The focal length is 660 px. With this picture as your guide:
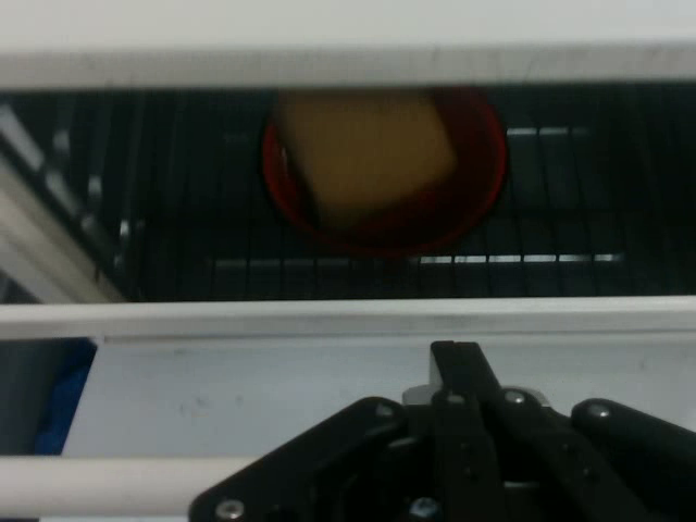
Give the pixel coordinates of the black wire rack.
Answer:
(544,262)

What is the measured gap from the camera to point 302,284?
1.531 feet

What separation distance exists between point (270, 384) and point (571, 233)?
240mm

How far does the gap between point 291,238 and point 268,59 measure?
0.29 metres

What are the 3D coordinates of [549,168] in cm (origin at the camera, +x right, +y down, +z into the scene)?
(15.2, -7.0, 50.0)

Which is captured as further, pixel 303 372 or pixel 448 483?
pixel 303 372

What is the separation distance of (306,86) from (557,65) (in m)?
0.07

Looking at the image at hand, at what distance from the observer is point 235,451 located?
42.8cm

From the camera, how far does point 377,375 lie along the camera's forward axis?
17.58 inches

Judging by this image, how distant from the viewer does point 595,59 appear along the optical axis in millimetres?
191

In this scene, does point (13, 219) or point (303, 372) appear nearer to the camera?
point (13, 219)

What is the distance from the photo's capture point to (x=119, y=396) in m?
0.45

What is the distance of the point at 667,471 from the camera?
0.12 metres

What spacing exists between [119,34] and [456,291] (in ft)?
1.05

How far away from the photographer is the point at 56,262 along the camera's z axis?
312 mm

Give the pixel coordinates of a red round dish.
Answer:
[474, 164]

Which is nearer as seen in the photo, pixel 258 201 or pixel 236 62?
pixel 236 62

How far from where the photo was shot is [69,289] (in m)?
0.33

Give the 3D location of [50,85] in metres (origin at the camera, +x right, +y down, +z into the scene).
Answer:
(-0.089, -0.052, 0.198)
